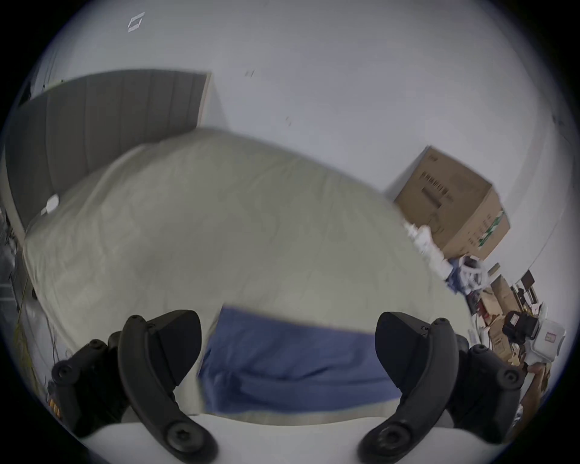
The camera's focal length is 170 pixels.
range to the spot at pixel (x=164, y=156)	49.1 cm.
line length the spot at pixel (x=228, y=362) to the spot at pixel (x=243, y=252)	20.1 cm.
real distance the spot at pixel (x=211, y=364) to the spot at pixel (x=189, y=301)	10.1 cm.
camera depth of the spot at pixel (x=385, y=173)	104.0 cm.
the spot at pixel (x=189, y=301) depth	22.0 cm.
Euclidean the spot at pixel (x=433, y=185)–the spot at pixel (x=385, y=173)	35.0 cm.
